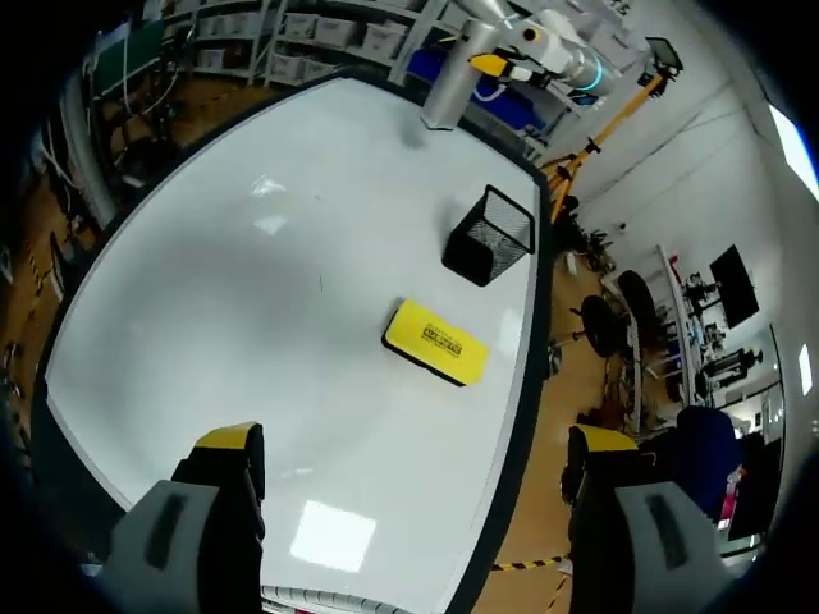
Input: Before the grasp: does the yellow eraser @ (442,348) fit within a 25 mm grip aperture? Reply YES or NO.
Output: NO.
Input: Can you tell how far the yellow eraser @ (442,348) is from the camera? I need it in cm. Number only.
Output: 27.2
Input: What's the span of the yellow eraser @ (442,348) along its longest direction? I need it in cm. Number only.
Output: 11.1
